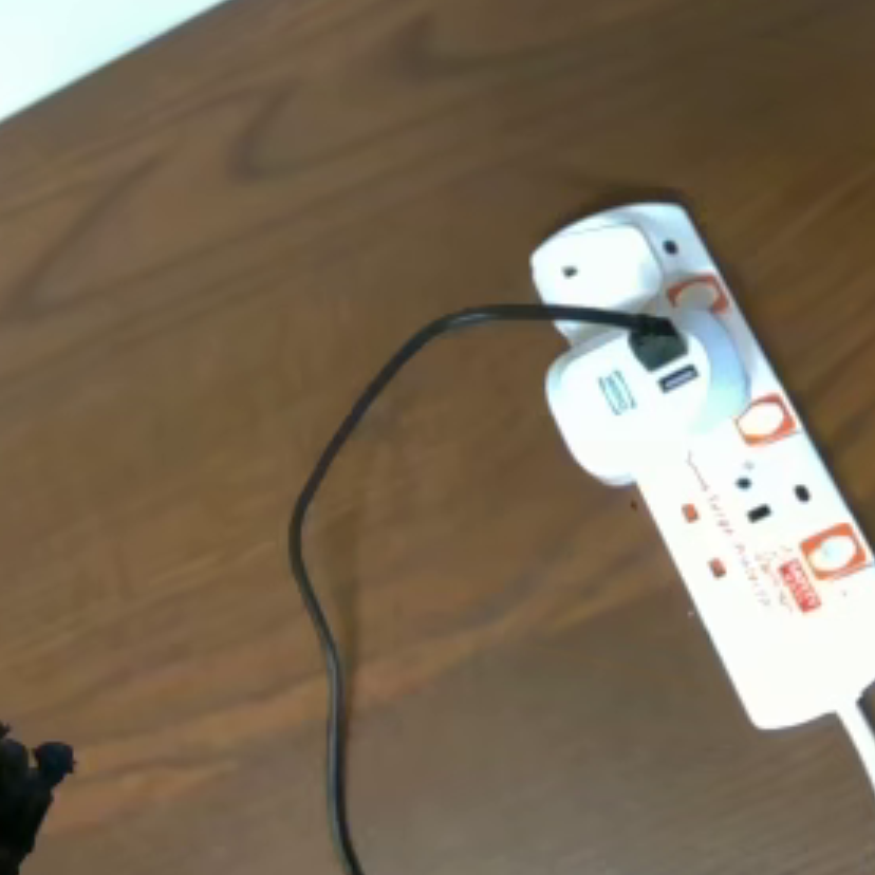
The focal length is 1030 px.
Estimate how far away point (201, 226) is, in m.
0.497
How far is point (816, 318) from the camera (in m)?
0.418
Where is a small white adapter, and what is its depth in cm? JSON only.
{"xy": [676, 416], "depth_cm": 36.4}
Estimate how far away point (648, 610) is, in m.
0.404
